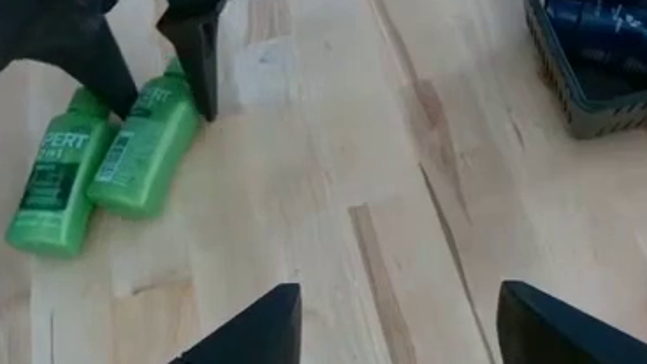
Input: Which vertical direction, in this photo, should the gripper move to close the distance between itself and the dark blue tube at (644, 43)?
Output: up
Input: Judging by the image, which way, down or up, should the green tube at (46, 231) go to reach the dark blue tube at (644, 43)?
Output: up
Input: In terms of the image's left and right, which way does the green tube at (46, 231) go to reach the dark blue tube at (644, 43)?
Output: right
